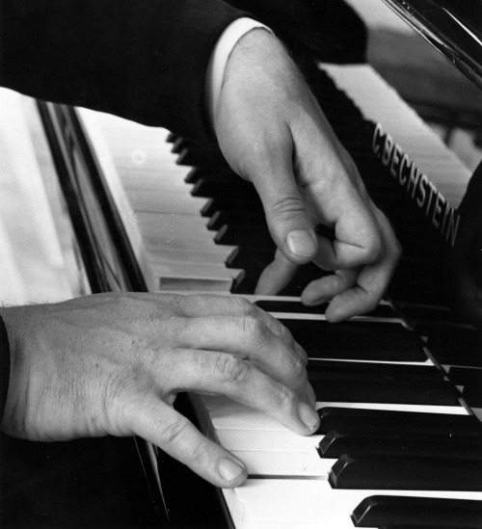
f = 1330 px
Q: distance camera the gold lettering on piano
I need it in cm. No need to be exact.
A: 76
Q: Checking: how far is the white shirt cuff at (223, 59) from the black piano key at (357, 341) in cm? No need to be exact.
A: 20
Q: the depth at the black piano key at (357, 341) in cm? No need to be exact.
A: 77
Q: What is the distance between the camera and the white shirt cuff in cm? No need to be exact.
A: 84
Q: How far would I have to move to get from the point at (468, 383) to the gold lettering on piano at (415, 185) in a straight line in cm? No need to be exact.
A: 12
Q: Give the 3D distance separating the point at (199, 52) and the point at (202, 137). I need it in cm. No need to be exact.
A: 6
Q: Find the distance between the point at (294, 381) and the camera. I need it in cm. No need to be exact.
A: 68
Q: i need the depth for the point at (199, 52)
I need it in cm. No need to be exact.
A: 84
